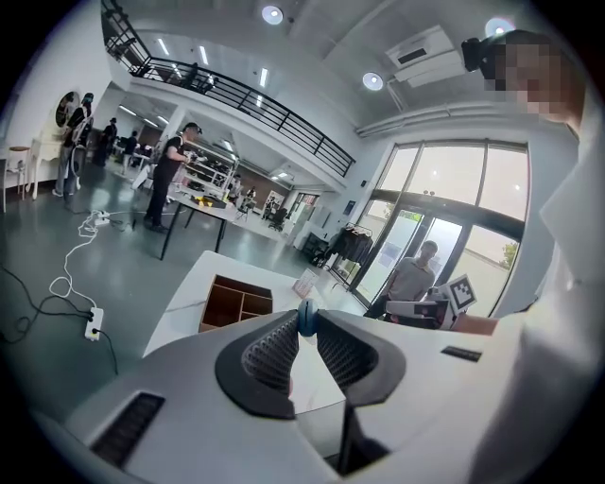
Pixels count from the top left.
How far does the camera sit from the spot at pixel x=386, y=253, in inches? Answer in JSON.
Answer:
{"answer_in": 116.6}
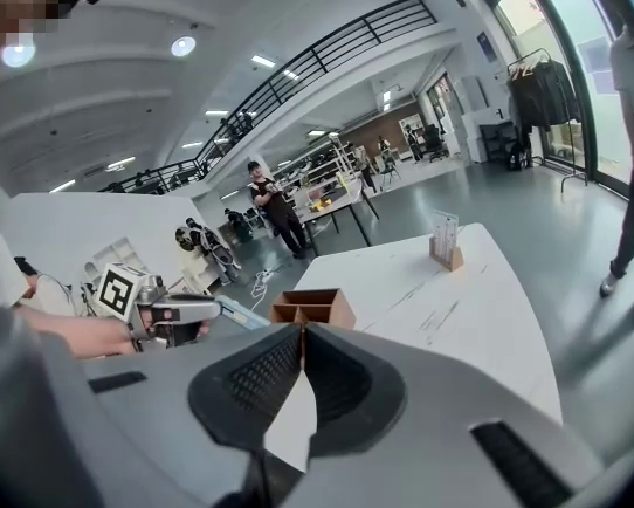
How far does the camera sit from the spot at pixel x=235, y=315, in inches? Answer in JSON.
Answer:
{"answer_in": 10.4}
